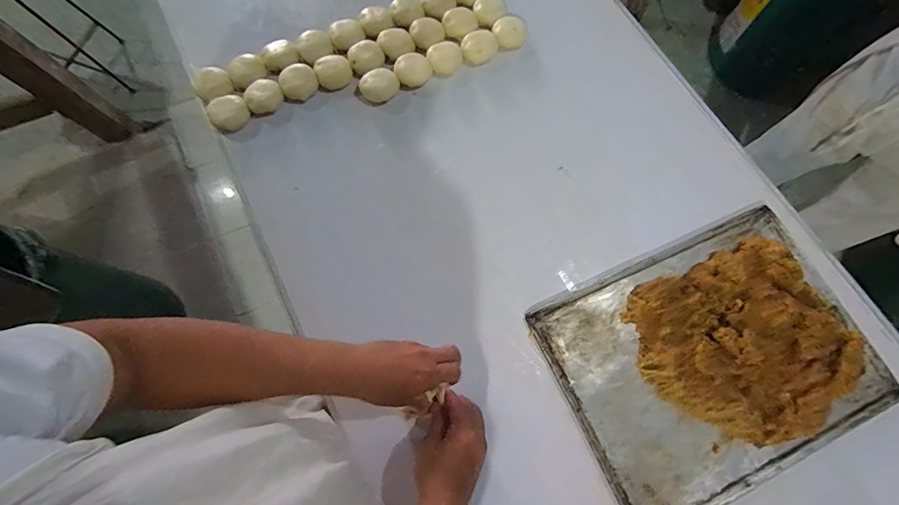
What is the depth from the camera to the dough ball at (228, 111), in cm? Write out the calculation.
Opposite edges: (210, 122), (246, 105)
Physical size parallel to the image plane ≈ 6.9 cm
Size in pixels = √((246 − 210)² + (122 − 105)²) = 40 px
Focal length ≈ 400 px
Distance = focal length × physical size ÷ size in pixels = 400 × 6.9 ÷ 40 = 69.0 cm
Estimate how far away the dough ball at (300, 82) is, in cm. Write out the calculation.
Opposite edges: (278, 82), (318, 82)
Physical size parallel to the image plane ≈ 7.1 cm
Size in pixels = 318 − 278 = 40 px
Distance = focal length × physical size ÷ size in pixels = 400 × 7.1 ÷ 40 = 71.0 cm
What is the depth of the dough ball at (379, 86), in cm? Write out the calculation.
Opposite edges: (357, 85), (400, 85)
Physical size parallel to the image plane ≈ 7.5 cm
Size in pixels = 400 − 357 = 43 px
Distance = focal length × physical size ÷ size in pixels = 400 × 7.5 ÷ 43 = 69.8 cm
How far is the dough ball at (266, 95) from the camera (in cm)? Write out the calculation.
Opposite edges: (247, 106), (280, 88)
Physical size parallel to the image plane ≈ 6.5 cm
Size in pixels = √((280 − 247)² + (106 − 88)²) = 38 px
Distance = focal length × physical size ÷ size in pixels = 400 × 6.5 ÷ 38 = 68.4 cm
